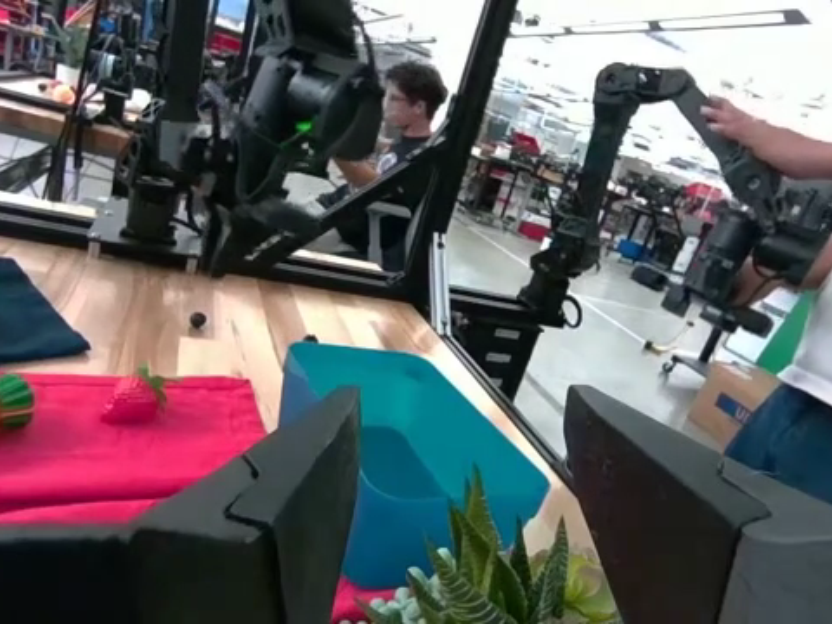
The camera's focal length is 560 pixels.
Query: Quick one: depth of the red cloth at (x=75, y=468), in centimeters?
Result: Depth: 32.7 centimetres.
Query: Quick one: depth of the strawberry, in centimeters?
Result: Depth: 38.8 centimetres.
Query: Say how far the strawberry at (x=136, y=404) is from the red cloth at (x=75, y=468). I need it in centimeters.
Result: Best guess: 6.7 centimetres.
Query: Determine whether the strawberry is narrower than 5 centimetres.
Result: Yes
